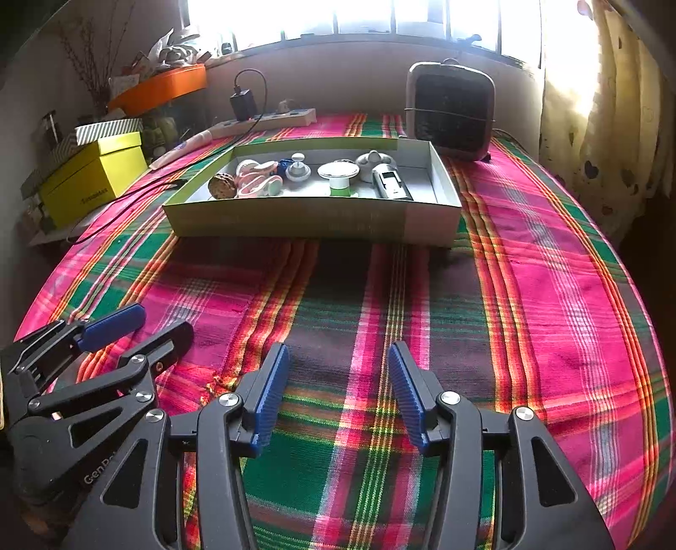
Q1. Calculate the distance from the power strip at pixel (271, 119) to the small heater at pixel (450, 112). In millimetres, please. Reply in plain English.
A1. Straight-line distance, the power strip at pixel (271, 119) to the small heater at pixel (450, 112): 361 mm.

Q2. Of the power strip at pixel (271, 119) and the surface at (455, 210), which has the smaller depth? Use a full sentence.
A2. The nearer to the camera, of the power strip at pixel (271, 119) and the surface at (455, 210), is the surface at (455, 210).

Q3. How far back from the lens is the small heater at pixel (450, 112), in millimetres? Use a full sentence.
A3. The depth of the small heater at pixel (450, 112) is 249 mm.

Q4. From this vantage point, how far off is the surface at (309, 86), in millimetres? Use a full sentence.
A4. The picture puts the surface at (309, 86) at a depth of 516 mm.

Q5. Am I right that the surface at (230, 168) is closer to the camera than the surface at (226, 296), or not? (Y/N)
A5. N

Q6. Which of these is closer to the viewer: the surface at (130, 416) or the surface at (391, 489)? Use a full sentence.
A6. When the surface at (130, 416) and the surface at (391, 489) are compared by distance to the camera, the closer is the surface at (130, 416).

